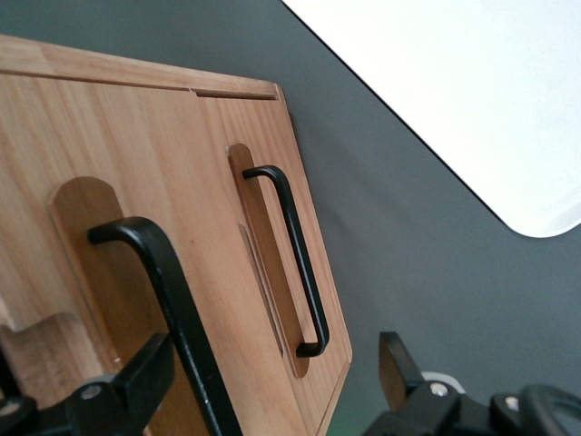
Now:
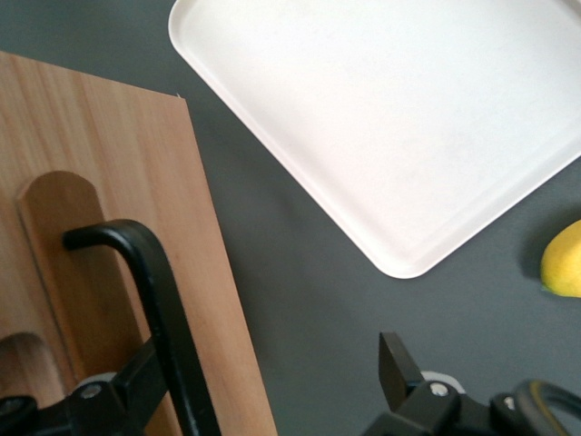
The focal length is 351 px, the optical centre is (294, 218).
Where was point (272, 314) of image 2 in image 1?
[378, 278]
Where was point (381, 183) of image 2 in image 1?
[516, 132]
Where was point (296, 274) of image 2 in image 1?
[406, 236]
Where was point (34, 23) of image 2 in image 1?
out of view
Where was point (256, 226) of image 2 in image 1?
[363, 186]
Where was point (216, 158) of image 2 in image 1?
[319, 114]
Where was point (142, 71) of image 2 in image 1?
[236, 23]
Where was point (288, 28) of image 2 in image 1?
out of view
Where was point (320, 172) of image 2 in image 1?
[441, 123]
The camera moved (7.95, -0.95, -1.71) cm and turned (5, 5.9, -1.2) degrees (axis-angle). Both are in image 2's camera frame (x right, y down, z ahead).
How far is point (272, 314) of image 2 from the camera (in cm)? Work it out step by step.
Same point in image 1: (378, 278)
Lens distortion: small
With the camera's turn undone = (378, 278) rotated by (-5, -5.9, 1.2) degrees = (340, 310)
Shift in x = 340 - 272 = 68 px
Pixels from centre = 340 - 294 = 46 px
Depth = (focal length · move right - pixels from centre · move ahead) / shift = (351 · 7.95 - 46 · (-1.71)) / 68 = (2790.45 - (-78.66)) / 68 = 2869.11 / 68 = 42.2 cm
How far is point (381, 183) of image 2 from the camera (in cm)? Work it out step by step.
Same point in image 1: (516, 132)
Lens distortion: small
With the camera's turn undone = (516, 132) rotated by (-5, -5.9, 1.2) degrees = (467, 172)
Shift in x = 467 - 381 = 86 px
Pixels from centre = 467 - 294 = 173 px
Depth = (focal length · move right - pixels from centre · move ahead) / shift = (351 · 7.95 - 173 · (-1.71)) / 86 = (2790.45 - (-295.83)) / 86 = 3086.28 / 86 = 35.9 cm
